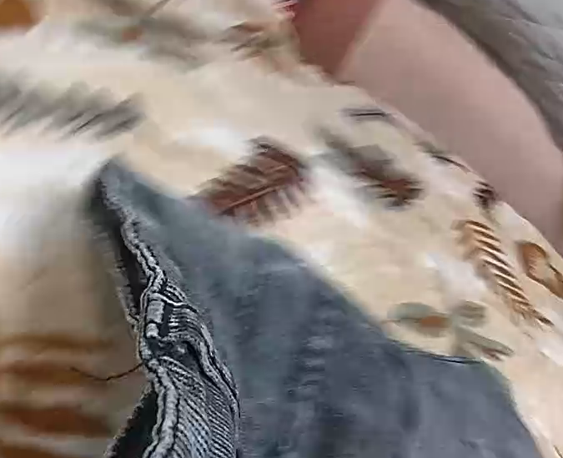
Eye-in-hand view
Is the surface at (47, 75) more than 50 cm from where the picture was taken?
No.
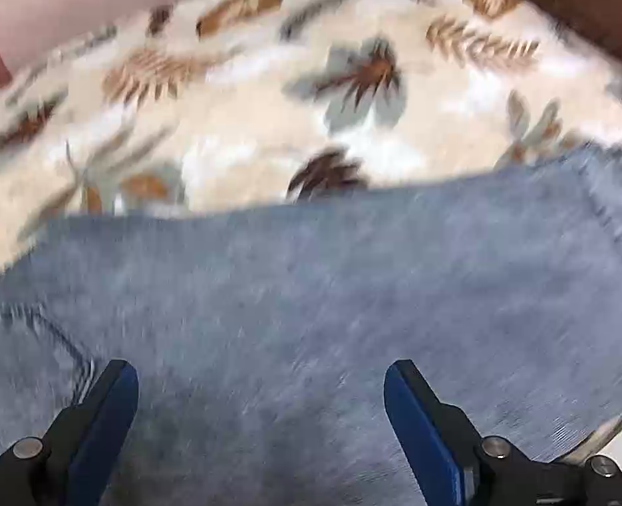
Is the surface at (402, 505) more than 30 cm from where the picture was taken?
No.
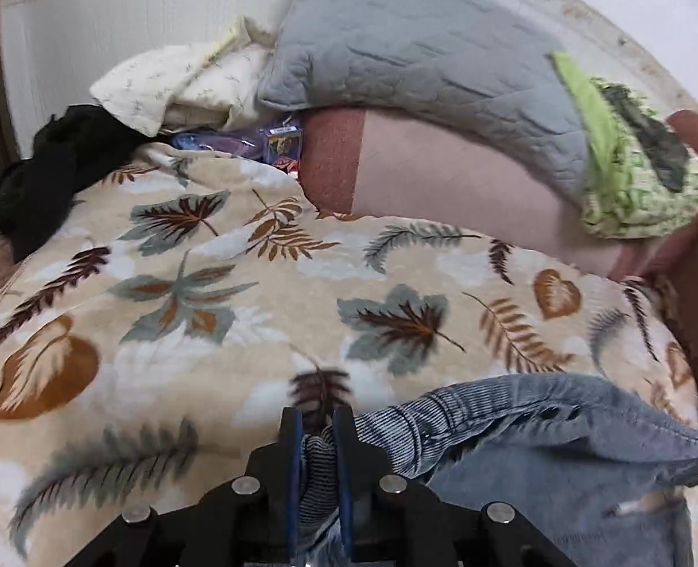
Is the surface at (194, 447) more than 40 cm from where the picture was taken?
No.
